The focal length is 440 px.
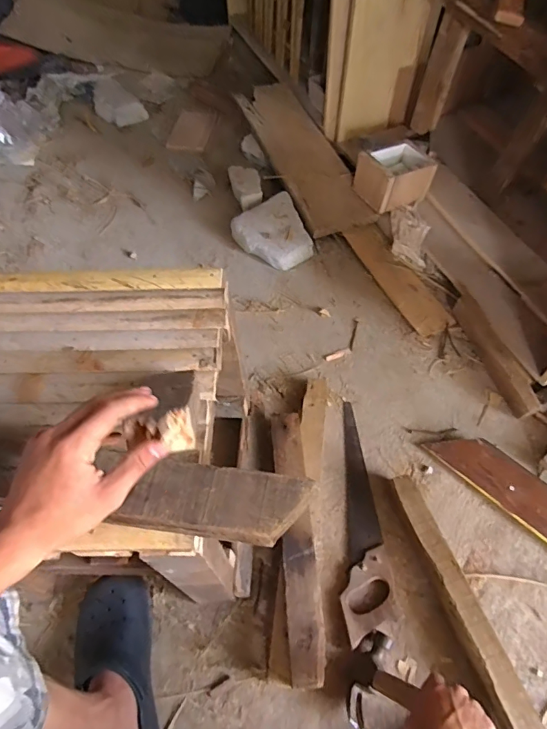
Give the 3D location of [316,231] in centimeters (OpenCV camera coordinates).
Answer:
(11.3, -34.9, 117.0)

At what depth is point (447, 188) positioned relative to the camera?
120.2cm

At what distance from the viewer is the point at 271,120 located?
1365mm

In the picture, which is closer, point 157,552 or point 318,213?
point 157,552

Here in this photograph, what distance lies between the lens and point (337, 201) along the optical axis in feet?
3.92

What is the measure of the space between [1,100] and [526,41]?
1471 millimetres

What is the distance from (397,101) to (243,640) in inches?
55.89

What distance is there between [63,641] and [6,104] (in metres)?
1.54

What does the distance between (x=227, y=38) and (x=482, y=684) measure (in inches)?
86.11

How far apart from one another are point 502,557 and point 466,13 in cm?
113.7

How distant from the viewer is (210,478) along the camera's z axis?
42.0 cm

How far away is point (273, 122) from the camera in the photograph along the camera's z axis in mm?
1356

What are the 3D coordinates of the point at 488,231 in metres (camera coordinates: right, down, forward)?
(0.533, -0.330, 1.101)

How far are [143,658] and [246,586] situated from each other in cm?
17.8

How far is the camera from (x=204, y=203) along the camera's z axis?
1.33 meters

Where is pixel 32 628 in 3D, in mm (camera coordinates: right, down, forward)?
(-397, 434, 732)

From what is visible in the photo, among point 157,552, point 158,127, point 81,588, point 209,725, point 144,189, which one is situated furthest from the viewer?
point 158,127

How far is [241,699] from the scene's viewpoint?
0.68m

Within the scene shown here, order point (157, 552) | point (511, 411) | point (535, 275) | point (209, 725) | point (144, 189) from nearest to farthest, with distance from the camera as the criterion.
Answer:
point (157, 552) → point (209, 725) → point (511, 411) → point (535, 275) → point (144, 189)

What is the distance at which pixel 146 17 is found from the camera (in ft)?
6.56

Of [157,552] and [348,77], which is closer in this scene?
[157,552]

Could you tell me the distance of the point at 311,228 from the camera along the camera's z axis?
1.17 metres

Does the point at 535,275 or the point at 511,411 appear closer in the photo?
the point at 511,411
